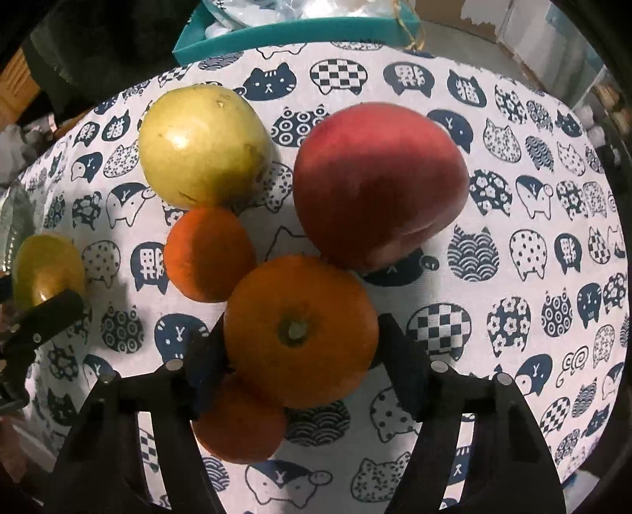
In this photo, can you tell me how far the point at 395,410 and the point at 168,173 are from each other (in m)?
0.17

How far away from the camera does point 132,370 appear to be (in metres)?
0.12

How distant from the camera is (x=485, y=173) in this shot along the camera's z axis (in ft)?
0.42

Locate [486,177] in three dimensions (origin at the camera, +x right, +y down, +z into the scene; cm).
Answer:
(12.5, -5.4, 12.8)

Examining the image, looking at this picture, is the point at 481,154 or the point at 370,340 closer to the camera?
the point at 370,340

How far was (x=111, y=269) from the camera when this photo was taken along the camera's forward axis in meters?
0.13

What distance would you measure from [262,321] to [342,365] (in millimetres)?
30

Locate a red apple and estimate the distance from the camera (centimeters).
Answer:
(379,182), 6.6 centimeters

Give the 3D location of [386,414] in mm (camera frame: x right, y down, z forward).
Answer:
(44, 85, 106)

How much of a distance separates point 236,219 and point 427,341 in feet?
0.38

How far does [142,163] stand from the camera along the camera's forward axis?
0.10 metres

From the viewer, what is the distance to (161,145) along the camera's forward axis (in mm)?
89

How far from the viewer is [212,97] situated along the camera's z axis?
8.8cm

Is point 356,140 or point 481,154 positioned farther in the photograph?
point 481,154

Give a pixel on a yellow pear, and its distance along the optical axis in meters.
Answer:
(202, 146), 0.090 meters

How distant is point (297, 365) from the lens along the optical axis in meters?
0.07

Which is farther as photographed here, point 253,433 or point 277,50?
point 277,50

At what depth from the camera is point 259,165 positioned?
111mm

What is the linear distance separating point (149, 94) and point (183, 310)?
196 mm
